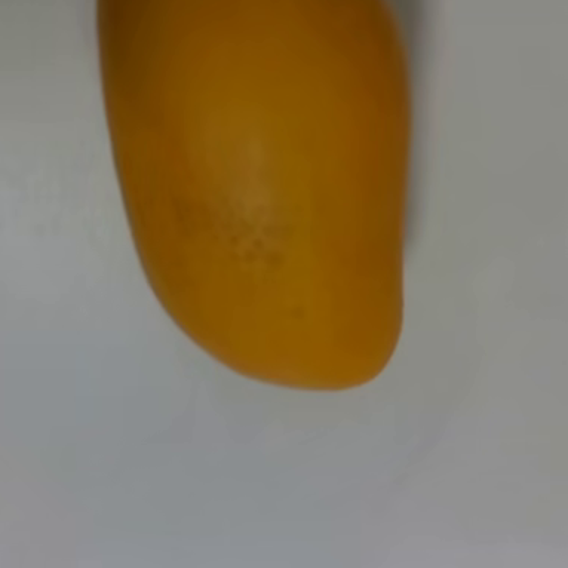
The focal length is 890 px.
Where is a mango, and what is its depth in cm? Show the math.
Pixel: (254, 123)
Edge pixels: (110, 129), (408, 129)
Size in the image = 408 - 110 = 298 px
Physical size ≈ 6.1 cm
Distance = focal length × physical size / size in the image = 890 × 6.1 / 298 = 18.2 cm
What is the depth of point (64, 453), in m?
0.261
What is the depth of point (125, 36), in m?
0.169
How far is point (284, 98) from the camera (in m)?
0.165
